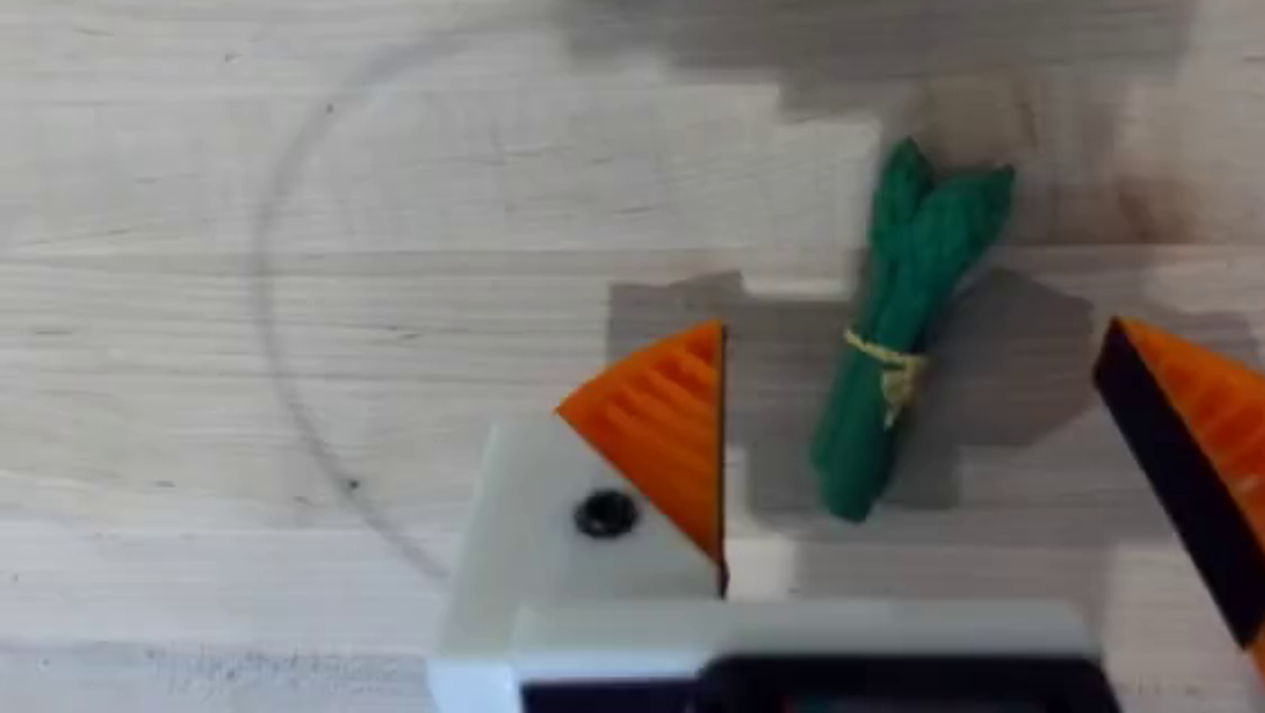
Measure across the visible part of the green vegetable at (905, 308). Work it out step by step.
Actual size ≈ 9.7 cm
Endpoints: (836, 517), (951, 172)
Size in pixels = √((951 − 836)² + (517 − 172)²) = 364 px
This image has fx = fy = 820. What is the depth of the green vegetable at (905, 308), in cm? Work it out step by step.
Distance from the camera = focal length × actual size / size in pixels = 820 × 9.7 / 364 = 21.9 cm
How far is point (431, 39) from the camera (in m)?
0.233
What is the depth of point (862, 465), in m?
0.222
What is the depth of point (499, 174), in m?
0.240
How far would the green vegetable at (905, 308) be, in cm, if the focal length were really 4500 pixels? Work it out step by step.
Distance from the camera = focal length × actual size / size in pixels = 4500 × 9.7 / 364 = 119.9 cm
